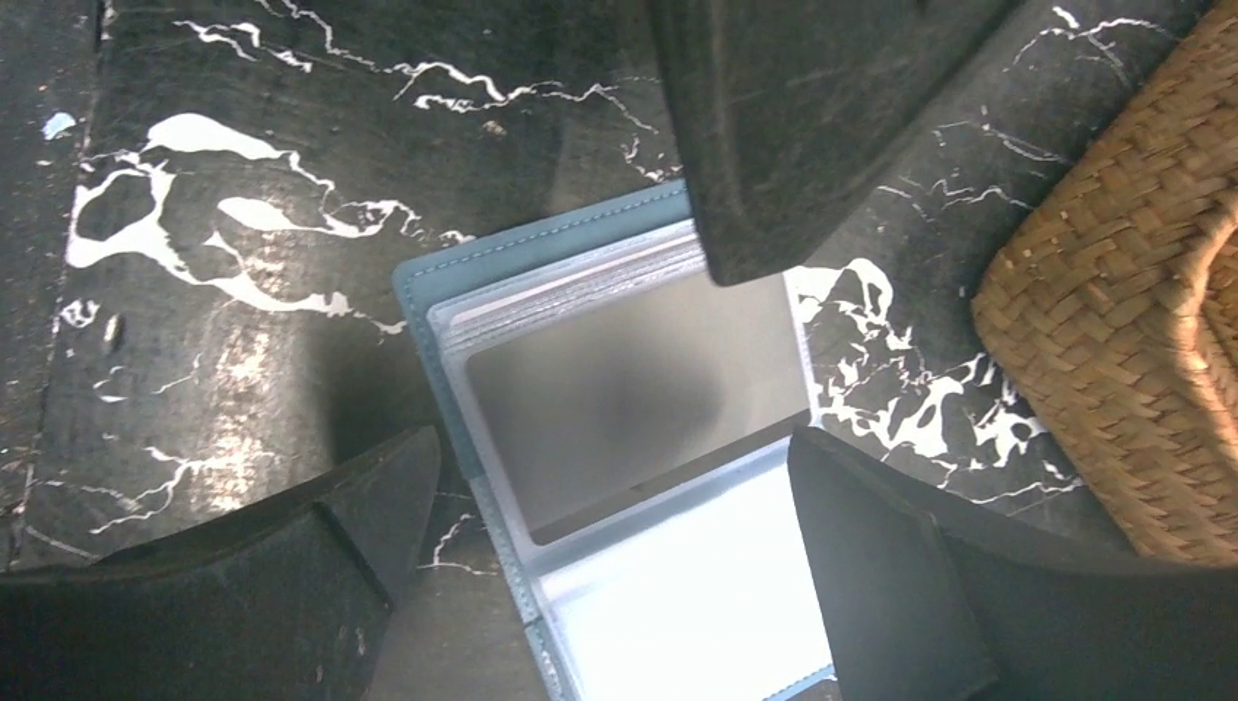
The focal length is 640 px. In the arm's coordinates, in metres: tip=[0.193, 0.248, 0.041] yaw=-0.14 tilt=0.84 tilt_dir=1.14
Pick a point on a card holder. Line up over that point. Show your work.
Card holder: at (621, 371)
Going straight down, the gripper lands at: (575, 424)
Offset right in the image ≈ 0.011 m
Offset up in the image ≈ 0.014 m
Image right, in the arm's axes = (cos(yaw), sin(yaw)) = (cos(-0.14), sin(-0.14)) = (0.990, -0.140)
Image up, in the arm's axes = (-sin(yaw), cos(yaw)) = (0.140, 0.990)
Move = offset right × image right + offset up × image up = 0.011 × (0.990, -0.140) + 0.014 × (0.140, 0.990) = (0.013, 0.012) m
Goal = tip + move = (0.193, 0.248) + (0.013, 0.012) = (0.206, 0.260) m
Length of the move = √(0.013² + 0.012²) = 0.018 m
Lined up before the move (within 0.02 m)? 0.018 < 0.02, so yes
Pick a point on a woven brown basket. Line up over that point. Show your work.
Woven brown basket: at (1107, 300)
Going straight down, the gripper lands at: (575, 424)
Offset right in the image ≈ 0.137 m
Offset up in the image ≈ 0.031 m
Image right, in the arm's axes = (cos(yaw), sin(yaw)) = (cos(-0.14), sin(-0.14)) = (0.990, -0.140)
Image up, in the arm's axes = (-sin(yaw), cos(yaw)) = (0.140, 0.990)
Move = offset right × image right + offset up × image up = 0.137 × (0.990, -0.140) + 0.031 × (0.140, 0.990) = (0.140, 0.012) m
Goal = tip + move = (0.193, 0.248) + (0.140, 0.012) = (0.333, 0.260) m
Length of the move = √(0.140² + 0.012²) = 0.141 m
Lined up before the move (within 0.02 m)? 0.141 ≥ 0.02, so no
